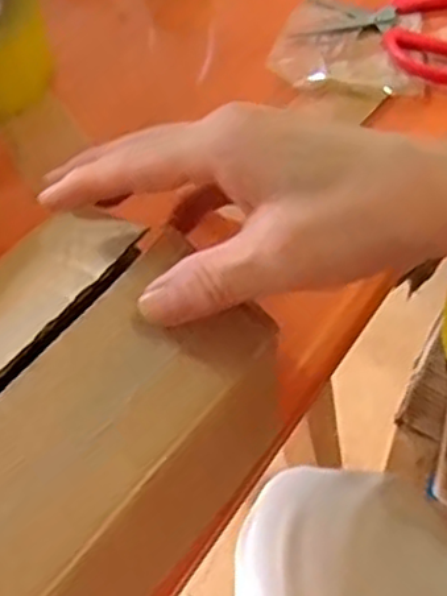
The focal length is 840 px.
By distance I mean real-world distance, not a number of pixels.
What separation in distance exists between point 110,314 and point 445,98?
28.4cm

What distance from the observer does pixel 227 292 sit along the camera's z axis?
0.28 metres

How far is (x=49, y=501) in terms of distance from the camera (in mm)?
265

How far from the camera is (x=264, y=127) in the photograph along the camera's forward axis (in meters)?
0.27

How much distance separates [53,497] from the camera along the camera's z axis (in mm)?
266

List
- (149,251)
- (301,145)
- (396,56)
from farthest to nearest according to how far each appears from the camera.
(396,56), (149,251), (301,145)

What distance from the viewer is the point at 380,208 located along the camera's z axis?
0.882 feet

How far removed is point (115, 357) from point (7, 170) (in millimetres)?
227

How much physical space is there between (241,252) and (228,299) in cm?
1.7

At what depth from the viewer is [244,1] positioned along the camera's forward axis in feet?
2.16

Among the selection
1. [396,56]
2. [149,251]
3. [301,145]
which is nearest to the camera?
[301,145]

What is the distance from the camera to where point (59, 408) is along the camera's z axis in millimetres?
277

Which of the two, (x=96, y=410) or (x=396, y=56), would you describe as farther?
(x=396, y=56)

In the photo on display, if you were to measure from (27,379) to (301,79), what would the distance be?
288 mm

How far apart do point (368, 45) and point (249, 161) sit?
286 mm

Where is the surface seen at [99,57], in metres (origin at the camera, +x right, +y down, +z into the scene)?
(-0.113, -0.221, 0.743)

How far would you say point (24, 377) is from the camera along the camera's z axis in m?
0.28

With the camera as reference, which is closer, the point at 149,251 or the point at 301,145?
the point at 301,145

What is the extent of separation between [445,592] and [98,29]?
1.698 feet

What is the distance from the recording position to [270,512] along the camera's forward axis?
59.2 cm

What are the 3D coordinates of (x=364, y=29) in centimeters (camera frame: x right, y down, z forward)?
(9.0, -17.1, 52.8)

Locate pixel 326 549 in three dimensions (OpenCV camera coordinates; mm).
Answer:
(61, 152, 548)

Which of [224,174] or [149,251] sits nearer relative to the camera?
[224,174]
